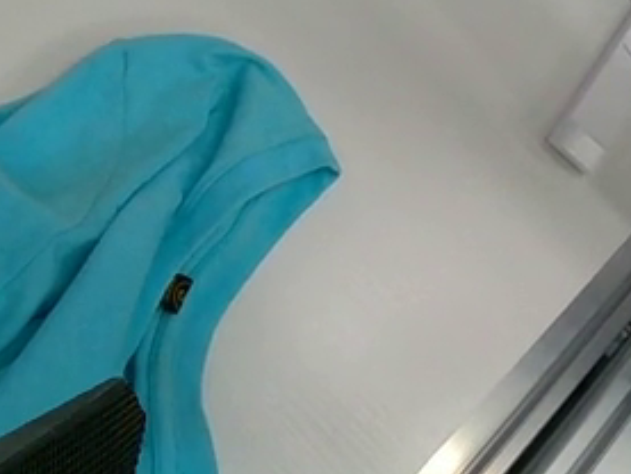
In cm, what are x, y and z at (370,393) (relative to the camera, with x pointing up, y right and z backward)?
(-7.0, 2.5, -39.4)

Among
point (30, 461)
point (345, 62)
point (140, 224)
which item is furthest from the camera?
point (345, 62)

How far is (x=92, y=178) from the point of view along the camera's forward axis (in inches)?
14.04

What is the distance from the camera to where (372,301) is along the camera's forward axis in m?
0.412

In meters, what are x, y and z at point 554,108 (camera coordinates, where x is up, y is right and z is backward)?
(0.074, 0.137, -0.503)

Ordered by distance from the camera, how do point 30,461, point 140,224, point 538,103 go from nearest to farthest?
point 30,461, point 140,224, point 538,103

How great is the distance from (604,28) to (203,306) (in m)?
0.326

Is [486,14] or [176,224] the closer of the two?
[176,224]

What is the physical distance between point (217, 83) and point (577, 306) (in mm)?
214

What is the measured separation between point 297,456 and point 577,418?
15.2 centimetres

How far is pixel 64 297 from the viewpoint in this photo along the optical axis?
1.012ft

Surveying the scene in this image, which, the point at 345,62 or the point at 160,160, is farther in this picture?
the point at 345,62

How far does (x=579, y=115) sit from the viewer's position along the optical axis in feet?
1.576

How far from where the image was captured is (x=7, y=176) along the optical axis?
32.4 centimetres

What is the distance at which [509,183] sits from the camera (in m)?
0.469

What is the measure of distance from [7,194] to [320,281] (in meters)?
0.143

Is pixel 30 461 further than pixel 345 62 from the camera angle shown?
No

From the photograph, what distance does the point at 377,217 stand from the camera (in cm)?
43.1

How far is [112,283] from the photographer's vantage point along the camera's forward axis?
0.320m

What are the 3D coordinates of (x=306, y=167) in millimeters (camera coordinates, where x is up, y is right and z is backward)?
(31, -3, -405)

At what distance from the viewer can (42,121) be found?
371 millimetres

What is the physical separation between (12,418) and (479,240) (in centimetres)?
24.9

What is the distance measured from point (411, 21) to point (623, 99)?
130 millimetres
